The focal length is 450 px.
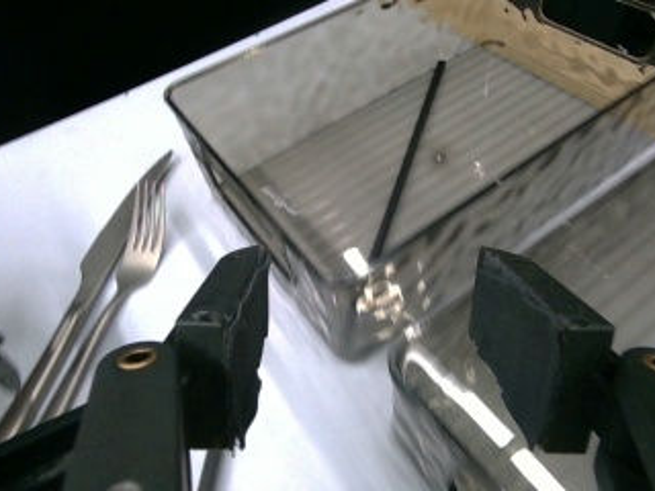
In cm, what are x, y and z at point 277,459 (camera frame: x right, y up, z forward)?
(-2.2, -9.2, 19.0)

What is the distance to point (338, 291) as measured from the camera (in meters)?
0.151

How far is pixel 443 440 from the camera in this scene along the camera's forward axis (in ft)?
0.406

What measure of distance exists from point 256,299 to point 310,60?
0.225 meters

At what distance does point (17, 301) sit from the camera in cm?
25.4

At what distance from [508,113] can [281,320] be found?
207 millimetres

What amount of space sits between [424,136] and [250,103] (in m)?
0.115

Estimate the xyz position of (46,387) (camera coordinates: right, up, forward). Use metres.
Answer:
(-0.138, -0.070, 0.217)

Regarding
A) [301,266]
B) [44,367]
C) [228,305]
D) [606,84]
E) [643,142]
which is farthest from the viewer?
[606,84]

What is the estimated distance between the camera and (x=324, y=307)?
17.3 cm

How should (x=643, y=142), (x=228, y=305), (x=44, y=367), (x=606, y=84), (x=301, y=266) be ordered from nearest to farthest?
(x=228, y=305) → (x=301, y=266) → (x=44, y=367) → (x=643, y=142) → (x=606, y=84)

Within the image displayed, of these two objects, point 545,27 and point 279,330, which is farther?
point 545,27

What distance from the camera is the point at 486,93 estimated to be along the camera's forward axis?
0.315 meters

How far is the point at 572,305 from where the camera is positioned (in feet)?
0.242

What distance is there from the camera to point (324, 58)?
27.6 centimetres

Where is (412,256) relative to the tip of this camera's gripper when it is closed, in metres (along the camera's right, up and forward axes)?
(0.022, 0.002, 0.051)

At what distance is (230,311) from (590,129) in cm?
18.6

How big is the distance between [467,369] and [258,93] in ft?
0.624

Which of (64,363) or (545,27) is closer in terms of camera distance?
(64,363)

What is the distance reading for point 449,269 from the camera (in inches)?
7.83

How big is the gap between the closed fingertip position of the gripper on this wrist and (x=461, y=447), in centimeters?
5.3

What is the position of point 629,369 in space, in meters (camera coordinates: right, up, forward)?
(0.043, -0.018, 0.063)

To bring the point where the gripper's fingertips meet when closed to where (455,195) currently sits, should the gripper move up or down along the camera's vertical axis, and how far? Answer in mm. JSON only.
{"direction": "up", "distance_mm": 36}

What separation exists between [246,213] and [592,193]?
197 mm

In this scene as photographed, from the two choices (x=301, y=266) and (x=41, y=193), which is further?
(x=41, y=193)

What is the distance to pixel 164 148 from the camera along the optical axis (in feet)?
1.044

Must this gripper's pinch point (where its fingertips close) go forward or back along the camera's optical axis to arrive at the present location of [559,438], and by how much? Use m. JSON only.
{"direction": "back", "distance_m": 0.040}
